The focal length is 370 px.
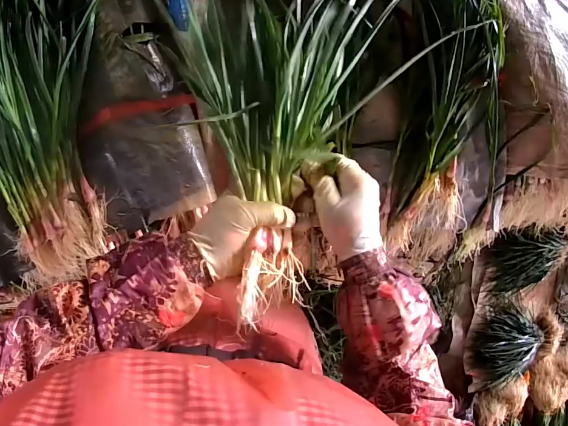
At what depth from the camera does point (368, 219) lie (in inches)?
14.85

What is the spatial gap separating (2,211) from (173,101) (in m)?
0.32

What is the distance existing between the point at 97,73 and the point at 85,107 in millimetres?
55

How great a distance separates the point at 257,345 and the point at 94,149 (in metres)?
0.35

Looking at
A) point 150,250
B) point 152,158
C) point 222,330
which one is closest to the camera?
point 150,250

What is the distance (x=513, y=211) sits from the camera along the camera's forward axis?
58.0cm

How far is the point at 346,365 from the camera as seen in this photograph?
0.38 metres

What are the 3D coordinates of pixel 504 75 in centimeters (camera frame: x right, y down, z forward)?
(36.1, -22.2, 49.1)

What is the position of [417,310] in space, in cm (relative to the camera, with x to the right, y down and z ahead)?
(13.8, 9.3, 34.9)

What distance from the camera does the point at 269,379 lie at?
0.778ft

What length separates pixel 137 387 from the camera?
203mm

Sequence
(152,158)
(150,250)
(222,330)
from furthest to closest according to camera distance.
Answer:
1. (152,158)
2. (222,330)
3. (150,250)

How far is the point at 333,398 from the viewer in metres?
0.25

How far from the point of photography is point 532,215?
589mm

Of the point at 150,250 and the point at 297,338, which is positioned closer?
the point at 150,250

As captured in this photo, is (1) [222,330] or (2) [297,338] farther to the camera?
(2) [297,338]

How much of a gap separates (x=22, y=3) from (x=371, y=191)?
54.3 centimetres

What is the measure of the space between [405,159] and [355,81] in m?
0.13

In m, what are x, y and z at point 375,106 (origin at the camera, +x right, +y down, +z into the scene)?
(0.138, -0.155, 0.521)

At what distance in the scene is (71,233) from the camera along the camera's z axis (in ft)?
1.57

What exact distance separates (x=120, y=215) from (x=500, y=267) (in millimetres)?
1452

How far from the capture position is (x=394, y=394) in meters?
0.33
